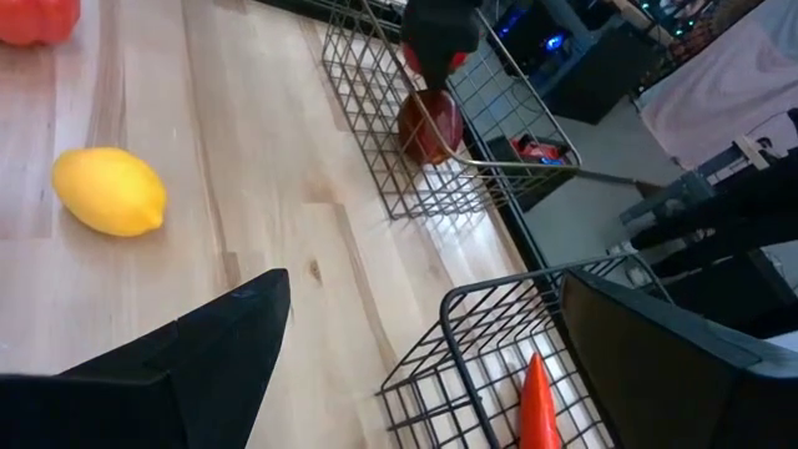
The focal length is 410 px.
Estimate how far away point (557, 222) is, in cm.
226.1
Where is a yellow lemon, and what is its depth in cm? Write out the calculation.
Position in the image: (106, 182)
Opposite edges: (109, 147), (109, 233)
Apparent size = 233 - 147 = 86 px
True size ≈ 5.4 cm
Depth = focal length × true size / apparent size = 410 × 5.4 / 86 = 25.7 cm
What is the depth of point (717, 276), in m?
2.052
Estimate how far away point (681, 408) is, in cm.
6.9
